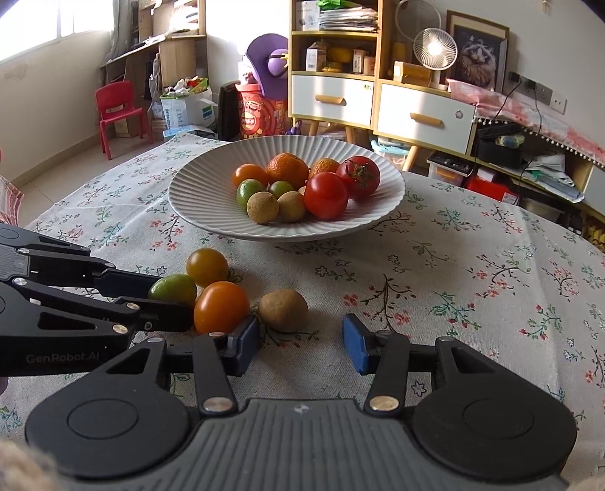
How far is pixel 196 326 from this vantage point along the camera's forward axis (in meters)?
0.150

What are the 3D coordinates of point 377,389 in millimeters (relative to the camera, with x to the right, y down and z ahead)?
(19, 33, 62)

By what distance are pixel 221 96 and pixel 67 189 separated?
0.993 meters

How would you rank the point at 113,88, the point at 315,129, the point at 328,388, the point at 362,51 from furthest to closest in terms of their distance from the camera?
the point at 113,88 → the point at 315,129 → the point at 362,51 → the point at 328,388

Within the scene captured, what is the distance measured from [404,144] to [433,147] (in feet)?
0.423

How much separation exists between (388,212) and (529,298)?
140 mm

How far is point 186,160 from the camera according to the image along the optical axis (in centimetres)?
37.8

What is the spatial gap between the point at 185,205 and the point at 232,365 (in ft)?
0.502

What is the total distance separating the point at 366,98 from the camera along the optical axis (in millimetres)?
937

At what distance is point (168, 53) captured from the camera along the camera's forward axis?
123.3 cm

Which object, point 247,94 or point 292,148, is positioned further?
point 247,94

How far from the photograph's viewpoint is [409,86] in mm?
820

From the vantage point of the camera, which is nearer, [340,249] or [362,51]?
[340,249]

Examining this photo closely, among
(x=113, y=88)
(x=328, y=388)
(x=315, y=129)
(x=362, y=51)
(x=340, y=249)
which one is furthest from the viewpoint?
(x=113, y=88)

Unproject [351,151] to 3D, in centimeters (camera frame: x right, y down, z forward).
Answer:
(5.7, -11.7, 29.4)

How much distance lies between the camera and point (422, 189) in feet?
0.988

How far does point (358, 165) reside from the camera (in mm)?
212

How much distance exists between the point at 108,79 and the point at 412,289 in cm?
261.3

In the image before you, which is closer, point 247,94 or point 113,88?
point 247,94

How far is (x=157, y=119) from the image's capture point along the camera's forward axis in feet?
4.935

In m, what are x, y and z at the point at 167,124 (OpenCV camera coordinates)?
(-0.786, -0.784, 1.406)

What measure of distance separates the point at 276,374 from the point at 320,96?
44.54 inches

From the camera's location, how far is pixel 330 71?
964 millimetres
